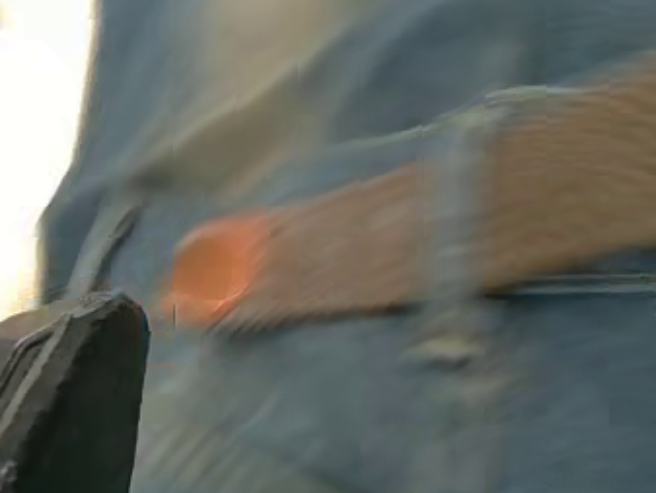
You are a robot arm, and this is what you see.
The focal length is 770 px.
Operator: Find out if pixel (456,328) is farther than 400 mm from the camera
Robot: no
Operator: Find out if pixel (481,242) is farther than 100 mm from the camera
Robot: yes
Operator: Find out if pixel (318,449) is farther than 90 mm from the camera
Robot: yes
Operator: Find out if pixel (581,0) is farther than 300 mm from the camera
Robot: no
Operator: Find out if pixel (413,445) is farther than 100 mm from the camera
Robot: yes
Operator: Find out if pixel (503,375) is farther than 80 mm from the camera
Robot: yes
